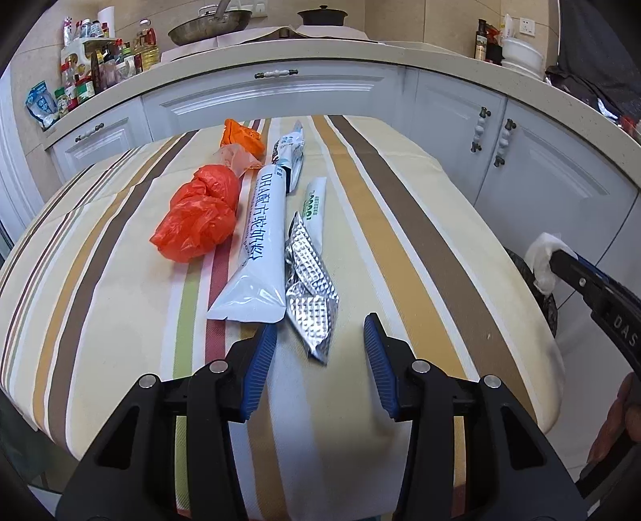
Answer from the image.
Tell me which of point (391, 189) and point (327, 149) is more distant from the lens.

point (327, 149)

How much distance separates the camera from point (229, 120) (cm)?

24.2cm

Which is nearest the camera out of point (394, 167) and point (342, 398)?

point (342, 398)

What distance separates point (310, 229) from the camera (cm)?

16.1cm

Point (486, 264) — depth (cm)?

15.7cm

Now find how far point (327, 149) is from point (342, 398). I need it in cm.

27.5cm

